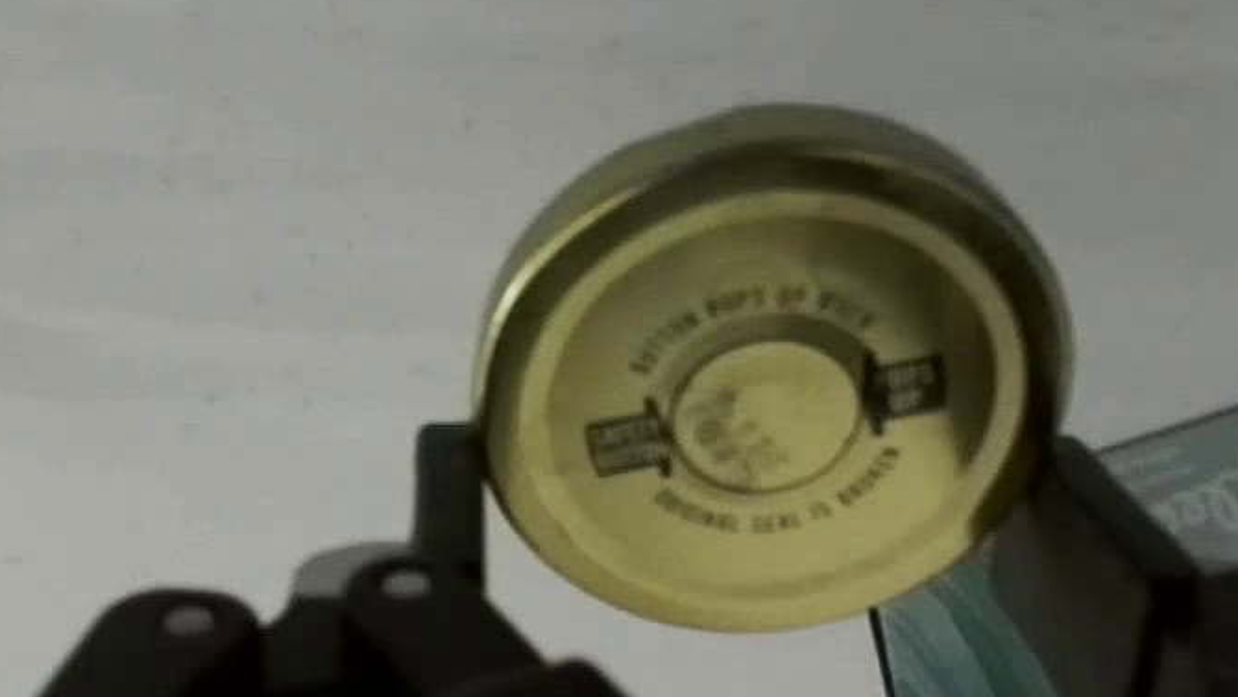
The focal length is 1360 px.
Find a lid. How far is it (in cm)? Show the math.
Pixel: (775, 400)
Endpoints: (487, 437), (1056, 301)
Span in the image = sqrt((1056 - 487)^2 + (437 - 301)^2) = 585 px
Physical span ≈ 6.7 cm
Distance from the camera = focal length * physical span / span in the image = 1360 * 6.7 / 585 = 15.6 cm
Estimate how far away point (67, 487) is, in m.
0.29
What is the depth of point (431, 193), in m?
0.24
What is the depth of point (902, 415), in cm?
16.0
